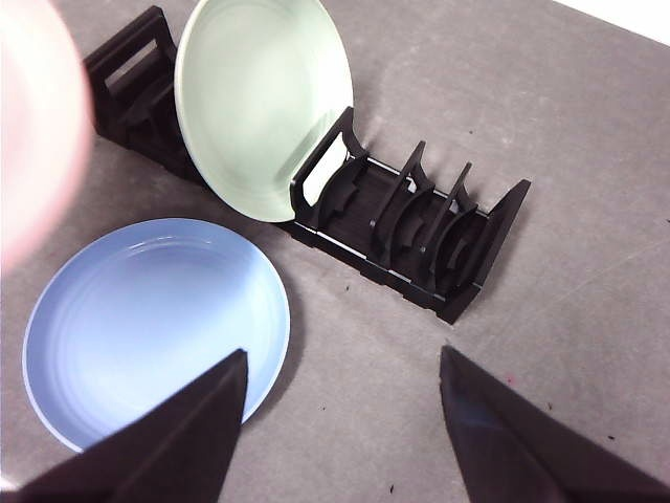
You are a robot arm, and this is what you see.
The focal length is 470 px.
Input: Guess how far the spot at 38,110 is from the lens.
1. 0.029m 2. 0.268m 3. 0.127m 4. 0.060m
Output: 2
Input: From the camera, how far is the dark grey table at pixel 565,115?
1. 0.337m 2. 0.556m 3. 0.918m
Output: 2
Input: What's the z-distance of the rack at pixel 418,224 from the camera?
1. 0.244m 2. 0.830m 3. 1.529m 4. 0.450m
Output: 4
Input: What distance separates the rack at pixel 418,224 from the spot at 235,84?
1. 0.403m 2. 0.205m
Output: 2
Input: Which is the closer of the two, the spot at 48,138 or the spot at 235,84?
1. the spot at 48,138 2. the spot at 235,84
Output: 1
